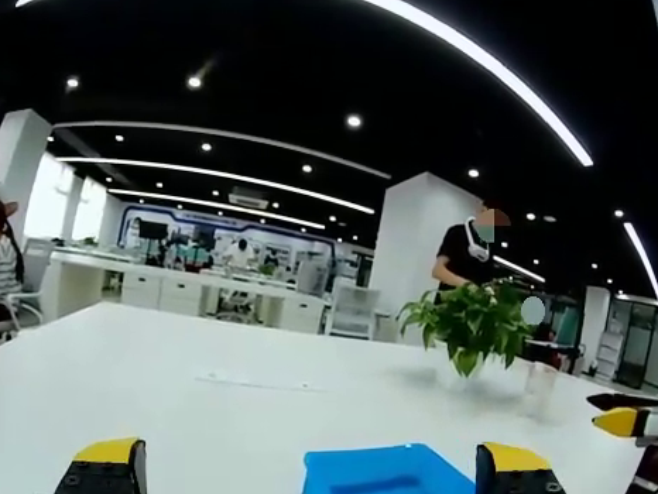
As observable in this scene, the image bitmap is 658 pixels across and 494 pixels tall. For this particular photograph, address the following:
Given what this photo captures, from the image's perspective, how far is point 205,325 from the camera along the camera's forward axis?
0.93 metres

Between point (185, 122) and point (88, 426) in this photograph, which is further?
point (185, 122)

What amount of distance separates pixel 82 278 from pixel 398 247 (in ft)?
12.40

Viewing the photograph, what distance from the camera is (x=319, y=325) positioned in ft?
9.48

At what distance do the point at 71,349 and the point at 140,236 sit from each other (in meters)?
5.29

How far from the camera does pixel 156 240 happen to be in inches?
200.20

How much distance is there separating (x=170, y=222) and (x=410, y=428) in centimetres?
596.2

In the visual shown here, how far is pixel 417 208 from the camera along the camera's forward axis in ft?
11.45

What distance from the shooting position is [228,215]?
5474mm

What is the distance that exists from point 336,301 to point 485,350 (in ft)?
7.92

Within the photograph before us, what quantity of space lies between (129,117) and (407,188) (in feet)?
12.73

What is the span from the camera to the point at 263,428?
1.209ft

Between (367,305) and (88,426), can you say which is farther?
(367,305)

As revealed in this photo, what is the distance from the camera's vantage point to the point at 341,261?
5.20m

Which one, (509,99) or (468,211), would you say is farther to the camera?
(468,211)

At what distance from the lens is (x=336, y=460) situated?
25.6 cm

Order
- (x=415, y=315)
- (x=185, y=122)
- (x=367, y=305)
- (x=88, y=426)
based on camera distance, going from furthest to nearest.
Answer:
(x=185, y=122), (x=367, y=305), (x=415, y=315), (x=88, y=426)

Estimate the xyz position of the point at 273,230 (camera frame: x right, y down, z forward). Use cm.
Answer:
(-103.2, -31.6, 549.5)

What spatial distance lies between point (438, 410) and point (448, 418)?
0.04m

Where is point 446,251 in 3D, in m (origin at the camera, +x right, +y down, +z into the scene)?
(0.739, 0.011, 1.770)

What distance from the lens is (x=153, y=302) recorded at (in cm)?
232.7

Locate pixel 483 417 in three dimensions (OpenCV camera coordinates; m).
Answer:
(0.368, 0.373, 0.537)

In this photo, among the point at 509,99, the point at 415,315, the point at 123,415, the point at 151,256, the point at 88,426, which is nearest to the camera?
the point at 88,426
